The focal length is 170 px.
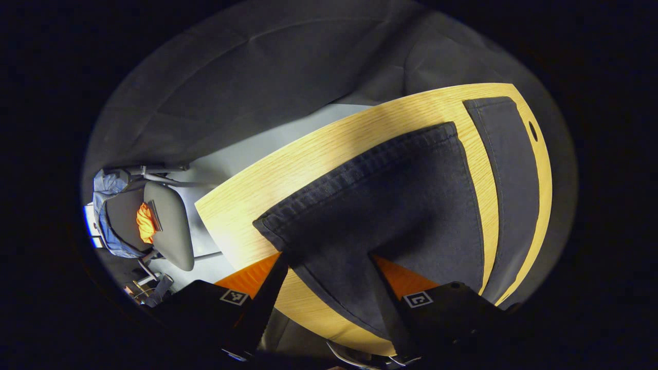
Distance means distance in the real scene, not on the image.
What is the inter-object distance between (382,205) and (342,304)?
132 millimetres

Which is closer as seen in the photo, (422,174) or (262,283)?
(262,283)

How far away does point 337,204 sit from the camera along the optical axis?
0.121 m

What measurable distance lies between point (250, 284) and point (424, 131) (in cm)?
17.5

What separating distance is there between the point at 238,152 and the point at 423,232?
1134 millimetres

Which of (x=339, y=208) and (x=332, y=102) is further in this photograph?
(x=332, y=102)

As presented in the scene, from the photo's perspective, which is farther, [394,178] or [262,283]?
[394,178]

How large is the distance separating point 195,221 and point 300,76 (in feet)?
4.551

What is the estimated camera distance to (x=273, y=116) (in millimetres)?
759

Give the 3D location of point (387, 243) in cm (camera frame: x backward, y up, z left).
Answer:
(-12.4, -5.2, -5.0)

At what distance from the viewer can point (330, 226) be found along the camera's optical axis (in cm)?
12.3

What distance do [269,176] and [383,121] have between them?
0.103 m

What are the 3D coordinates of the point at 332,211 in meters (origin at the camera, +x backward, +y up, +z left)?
(-0.122, -0.019, -0.003)

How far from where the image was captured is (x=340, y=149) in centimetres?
11.8

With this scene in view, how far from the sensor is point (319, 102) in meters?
0.743

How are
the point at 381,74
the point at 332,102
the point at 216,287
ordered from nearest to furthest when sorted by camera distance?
the point at 216,287 < the point at 381,74 < the point at 332,102

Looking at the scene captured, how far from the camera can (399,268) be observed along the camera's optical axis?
10.0cm

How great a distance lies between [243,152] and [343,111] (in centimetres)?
70.0

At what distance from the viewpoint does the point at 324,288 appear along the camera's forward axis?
5.22 inches

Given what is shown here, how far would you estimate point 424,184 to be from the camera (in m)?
0.116

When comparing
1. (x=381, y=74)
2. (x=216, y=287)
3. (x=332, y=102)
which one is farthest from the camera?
(x=332, y=102)

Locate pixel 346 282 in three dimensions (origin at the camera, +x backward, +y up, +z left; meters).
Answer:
(-0.131, -0.100, -0.017)

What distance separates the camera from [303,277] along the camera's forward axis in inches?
5.19
